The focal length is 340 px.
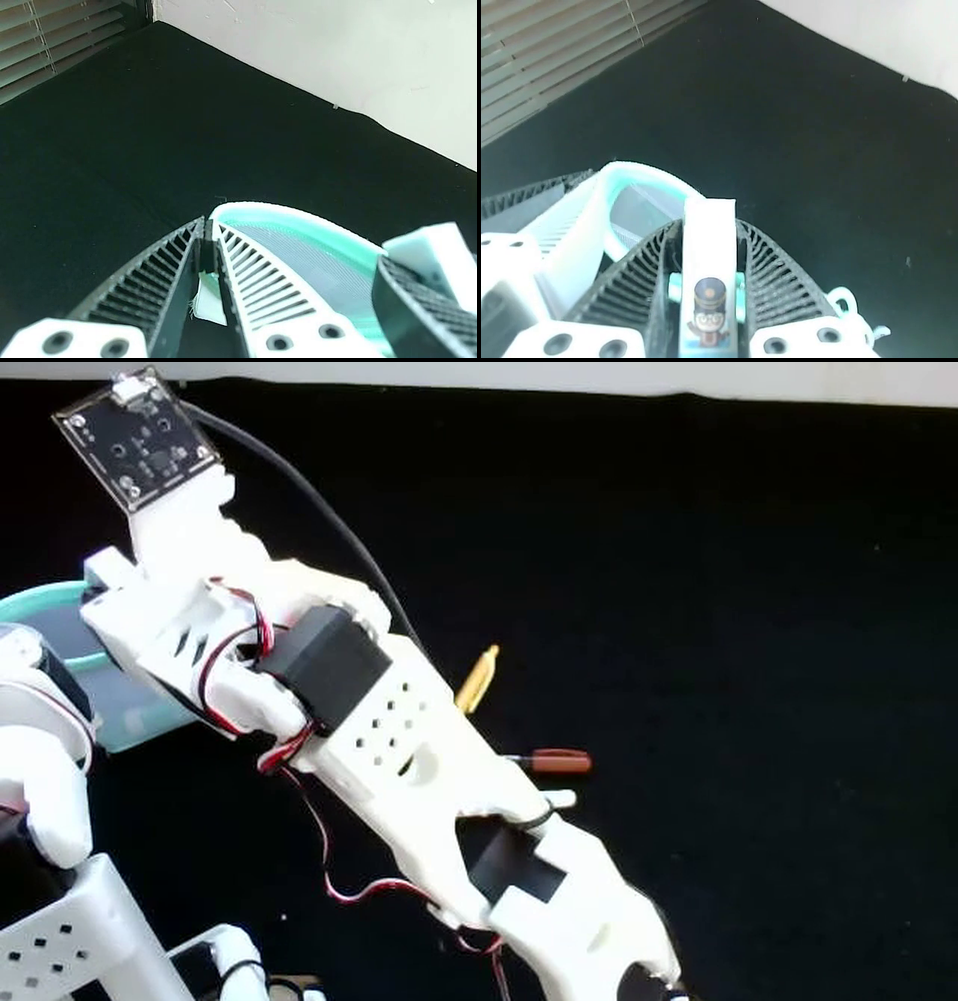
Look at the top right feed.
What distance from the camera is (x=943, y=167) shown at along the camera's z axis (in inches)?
15.11

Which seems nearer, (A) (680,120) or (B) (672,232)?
(B) (672,232)

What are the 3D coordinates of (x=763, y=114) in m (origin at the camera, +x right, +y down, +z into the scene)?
(0.065, -0.085, 0.482)

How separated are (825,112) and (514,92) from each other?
18.39 inches

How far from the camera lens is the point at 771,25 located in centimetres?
59.4

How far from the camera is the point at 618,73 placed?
0.60 meters

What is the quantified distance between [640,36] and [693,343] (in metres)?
0.59

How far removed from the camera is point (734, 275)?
111mm

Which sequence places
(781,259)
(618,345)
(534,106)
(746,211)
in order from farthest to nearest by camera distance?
1. (534,106)
2. (746,211)
3. (781,259)
4. (618,345)

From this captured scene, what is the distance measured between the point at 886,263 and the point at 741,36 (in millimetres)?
433

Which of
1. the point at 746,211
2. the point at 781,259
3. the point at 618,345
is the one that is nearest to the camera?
the point at 618,345

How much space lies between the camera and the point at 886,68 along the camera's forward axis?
1.592 ft

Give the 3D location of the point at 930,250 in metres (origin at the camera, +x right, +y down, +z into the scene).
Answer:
(0.211, 0.075, 0.335)

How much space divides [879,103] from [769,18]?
0.27 meters

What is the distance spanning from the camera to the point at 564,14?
49.4 centimetres

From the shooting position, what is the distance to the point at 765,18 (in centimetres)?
60.8

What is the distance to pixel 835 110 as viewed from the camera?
46.2cm

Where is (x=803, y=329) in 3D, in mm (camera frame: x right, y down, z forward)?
(20, 35, 78)

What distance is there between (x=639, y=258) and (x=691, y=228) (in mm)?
20

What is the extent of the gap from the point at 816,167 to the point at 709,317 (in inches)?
13.23

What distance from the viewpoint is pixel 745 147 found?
1.491 ft

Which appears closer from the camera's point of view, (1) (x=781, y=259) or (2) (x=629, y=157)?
(1) (x=781, y=259)

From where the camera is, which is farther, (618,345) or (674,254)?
(674,254)
